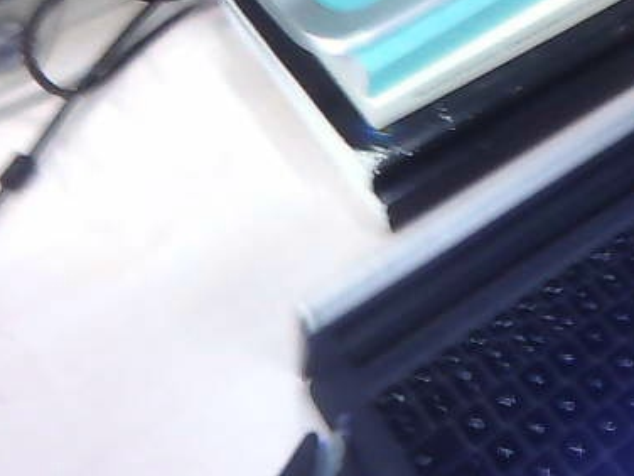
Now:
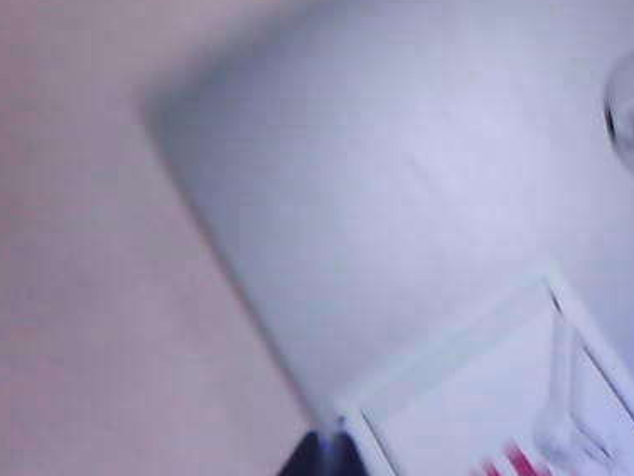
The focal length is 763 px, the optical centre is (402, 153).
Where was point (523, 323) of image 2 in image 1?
out of view
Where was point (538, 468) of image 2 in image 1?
out of view
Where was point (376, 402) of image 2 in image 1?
out of view
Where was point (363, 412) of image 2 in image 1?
out of view
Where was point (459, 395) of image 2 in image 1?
out of view
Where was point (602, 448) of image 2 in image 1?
out of view
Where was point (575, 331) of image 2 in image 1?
out of view
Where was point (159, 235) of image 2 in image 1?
out of view
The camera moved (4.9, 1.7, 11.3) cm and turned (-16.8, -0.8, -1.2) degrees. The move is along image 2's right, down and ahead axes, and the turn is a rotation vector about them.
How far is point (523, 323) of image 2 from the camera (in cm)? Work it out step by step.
Same point in image 1: out of view, so can't triangulate
Depth by eye ≈ 25.9 cm
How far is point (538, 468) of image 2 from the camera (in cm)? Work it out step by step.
Same point in image 1: out of view, so can't triangulate
Depth by eye ≈ 24.7 cm
